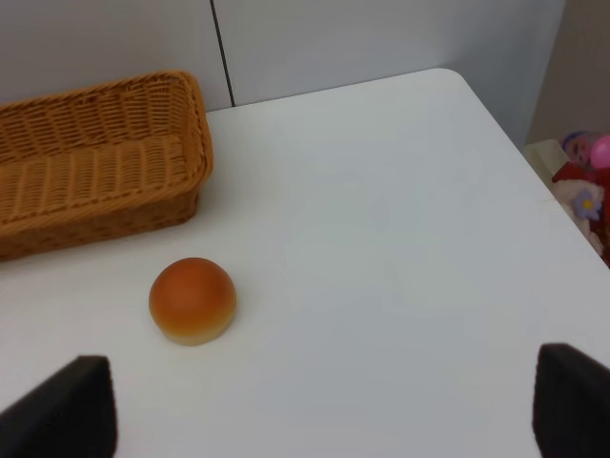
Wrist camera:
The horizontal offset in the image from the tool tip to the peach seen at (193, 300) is 9 centimetres left.
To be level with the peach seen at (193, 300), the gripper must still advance 29 centimetres.
